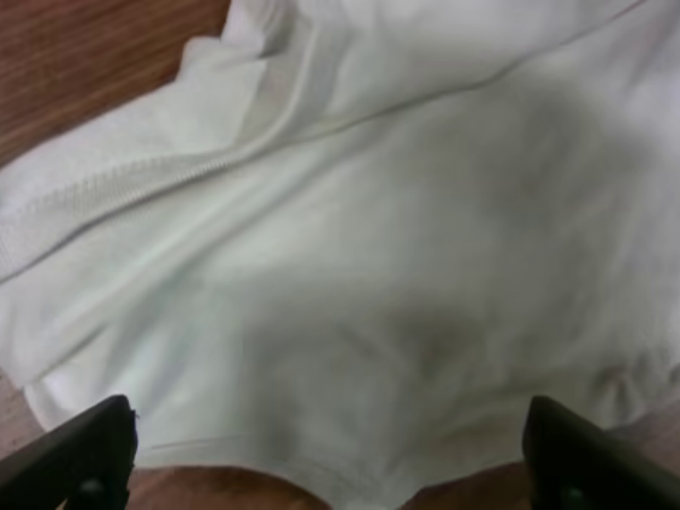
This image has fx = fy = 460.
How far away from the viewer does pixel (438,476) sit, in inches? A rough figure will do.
6 in

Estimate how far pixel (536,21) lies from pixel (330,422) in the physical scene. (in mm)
160 mm

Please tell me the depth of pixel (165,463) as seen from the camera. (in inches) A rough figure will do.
5 in

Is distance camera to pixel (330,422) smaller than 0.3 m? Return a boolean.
true

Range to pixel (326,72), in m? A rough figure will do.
0.15 m

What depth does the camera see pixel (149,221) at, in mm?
137 mm

